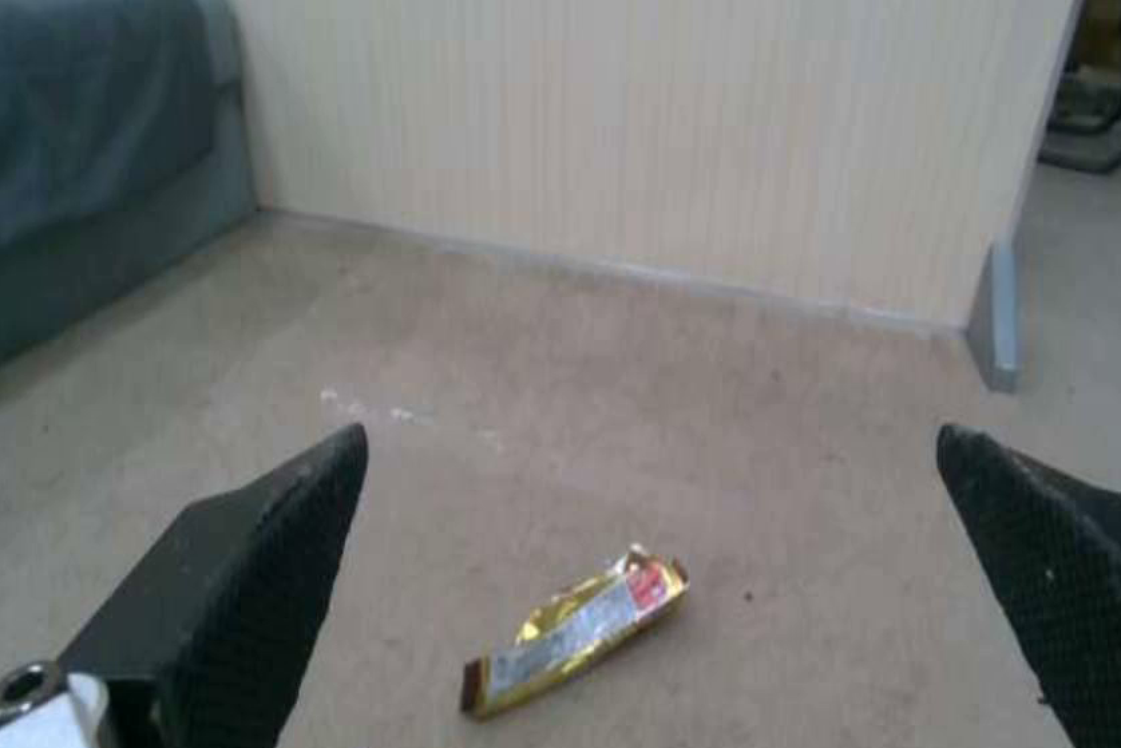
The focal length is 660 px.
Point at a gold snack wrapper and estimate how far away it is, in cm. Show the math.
Position in the image: (577, 632)
Endpoints: (460, 705), (676, 561)
Apparent size = √((676 - 460)² + (705 - 561)²) = 260 px
True size ≈ 19.2 cm
Distance = focal length · true size / apparent size = 660 · 19.2 / 260 = 48.7 cm
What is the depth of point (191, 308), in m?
0.918
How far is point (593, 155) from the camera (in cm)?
102.3
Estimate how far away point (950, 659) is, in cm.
53.2
